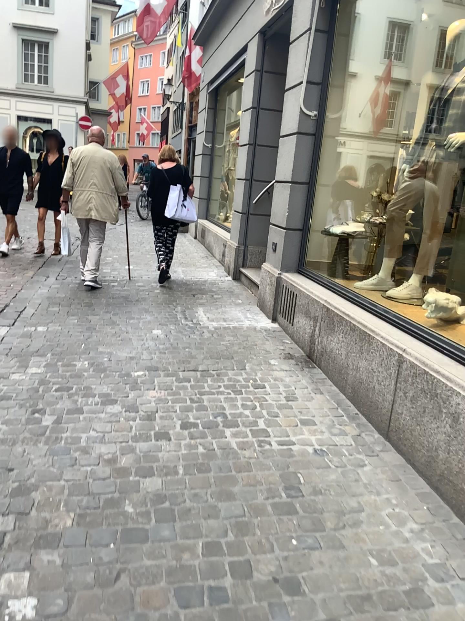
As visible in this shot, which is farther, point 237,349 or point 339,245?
point 339,245

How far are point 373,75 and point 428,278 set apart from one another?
199 centimetres

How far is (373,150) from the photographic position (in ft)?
15.3

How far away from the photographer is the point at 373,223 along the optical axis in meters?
4.74

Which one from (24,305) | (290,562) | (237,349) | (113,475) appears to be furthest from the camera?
(24,305)

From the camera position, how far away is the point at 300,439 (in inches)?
106

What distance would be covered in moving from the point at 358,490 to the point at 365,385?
0.85m

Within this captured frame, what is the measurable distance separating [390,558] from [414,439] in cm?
74

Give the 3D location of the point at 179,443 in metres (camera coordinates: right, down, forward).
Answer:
(-0.26, 0.70, 2.57)

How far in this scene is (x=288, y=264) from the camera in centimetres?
477

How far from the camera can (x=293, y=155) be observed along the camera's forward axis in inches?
177

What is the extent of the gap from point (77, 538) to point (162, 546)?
31 centimetres

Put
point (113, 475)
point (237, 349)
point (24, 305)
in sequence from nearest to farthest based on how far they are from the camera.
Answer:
point (113, 475), point (237, 349), point (24, 305)

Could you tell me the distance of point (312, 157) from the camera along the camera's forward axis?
14.6 ft

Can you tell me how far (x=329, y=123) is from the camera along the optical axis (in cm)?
447

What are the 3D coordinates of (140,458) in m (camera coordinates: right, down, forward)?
(-0.43, 0.73, 2.41)

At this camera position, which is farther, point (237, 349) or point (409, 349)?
point (237, 349)

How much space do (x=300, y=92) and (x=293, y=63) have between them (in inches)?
11.3

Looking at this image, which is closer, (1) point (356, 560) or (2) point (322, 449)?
(1) point (356, 560)

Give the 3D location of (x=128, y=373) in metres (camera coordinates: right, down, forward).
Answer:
(-0.68, 0.46, 3.38)

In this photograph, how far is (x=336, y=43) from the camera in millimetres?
4336

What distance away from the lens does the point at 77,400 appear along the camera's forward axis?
9.66ft

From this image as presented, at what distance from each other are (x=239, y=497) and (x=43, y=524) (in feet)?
2.58
